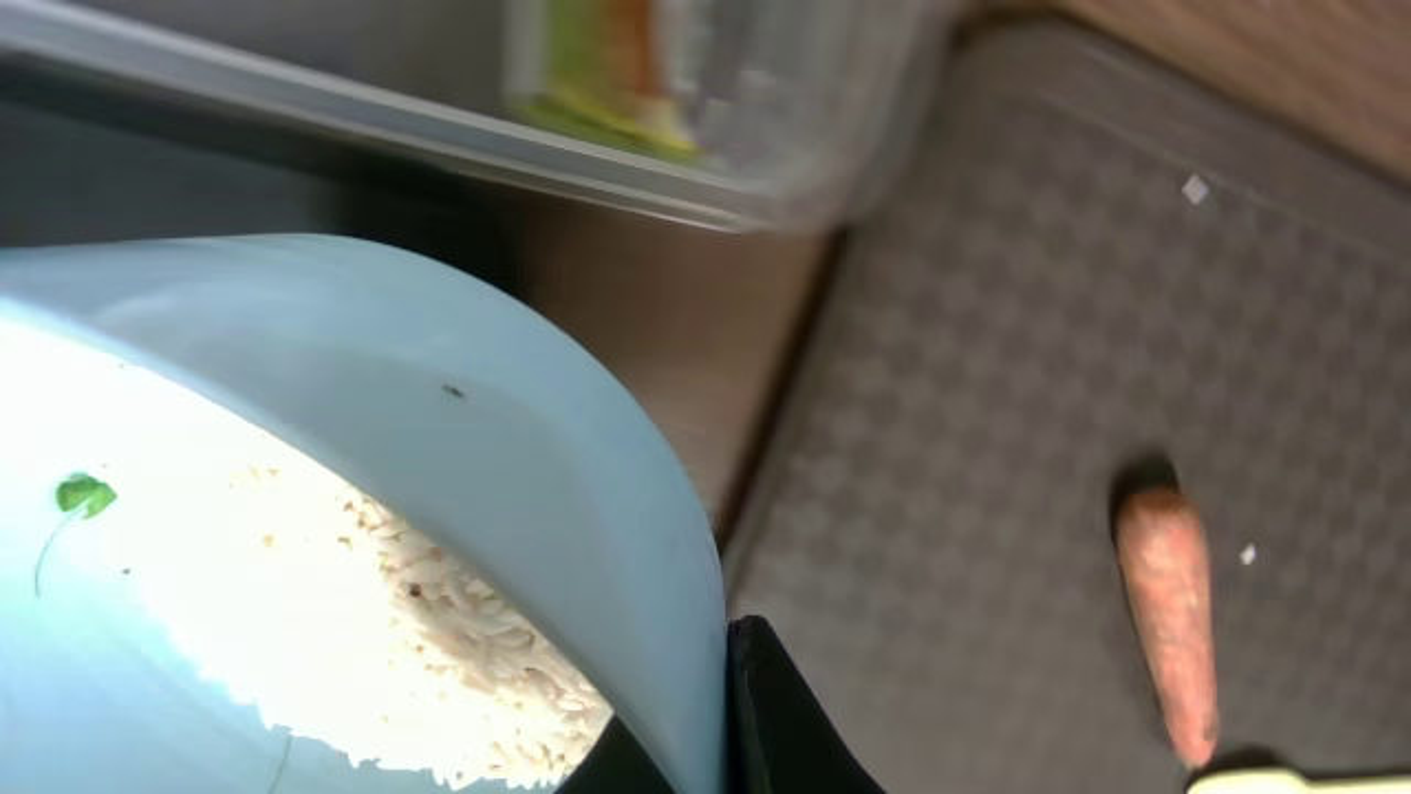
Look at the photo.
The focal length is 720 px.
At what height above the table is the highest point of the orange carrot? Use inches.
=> approx. 1.1 inches
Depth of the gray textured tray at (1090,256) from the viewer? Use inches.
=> approx. 9.2 inches
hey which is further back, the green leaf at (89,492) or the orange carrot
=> the orange carrot
